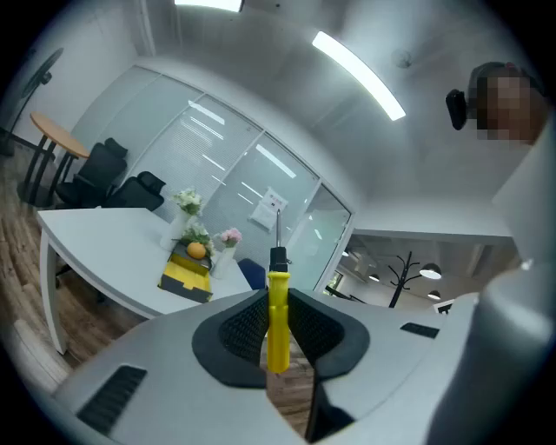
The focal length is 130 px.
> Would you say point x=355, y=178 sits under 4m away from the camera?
yes
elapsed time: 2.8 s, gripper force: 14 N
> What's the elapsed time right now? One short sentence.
The elapsed time is 2.8 s.
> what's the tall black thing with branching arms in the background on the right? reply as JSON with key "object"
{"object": "coat rack"}
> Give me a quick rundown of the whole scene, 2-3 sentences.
This is a wide-angle, tilted view of an office with white tables, black chairs and a glass partition wall. A gripper in the foreground has a yellow-handled tool between its black fingers, and a table behind it has flowers in white vases and a yellow and black box with a round orange item. A person is partly visible at the right with their face pixelated.
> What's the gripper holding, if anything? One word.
Screwdriver
